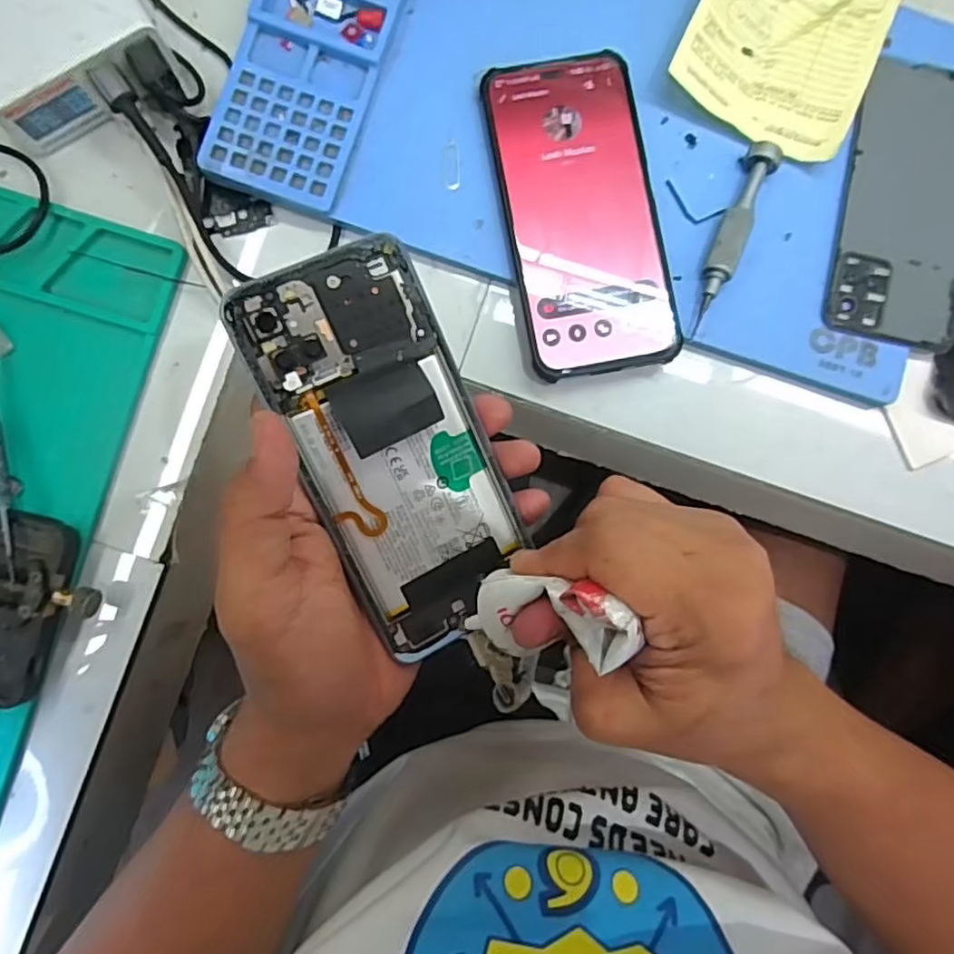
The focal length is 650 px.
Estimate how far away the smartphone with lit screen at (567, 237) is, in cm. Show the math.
Opposite edges: (549, 61), (612, 371)
Real size parallel to the image plane ≈ 16.5 cm
Size in pixels = √((612 - 549)² + (371 - 61)²) = 316 px
Depth = focal length × real size / size in pixels = 650 × 16.5 / 316 = 33.9 cm
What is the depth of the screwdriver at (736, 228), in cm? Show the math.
Opposite edges: (770, 143), (690, 336)
Real size parallel to the image plane ≈ 11.0 cm
Size in pixels = √((770 - 690)² + (336 - 143)²) = 209 px
Depth = focal length × real size / size in pixels = 650 × 11.0 / 209 = 34.2 cm
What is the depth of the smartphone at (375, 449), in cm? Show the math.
Opposite edges: (281, 269), (461, 634)
Real size parallel to the image plane ≈ 16.1 cm
Size in pixels = √((461 - 281)² + (634 - 269)²) = 407 px
Depth = focal length × real size / size in pixels = 650 × 16.1 / 407 = 25.7 cm
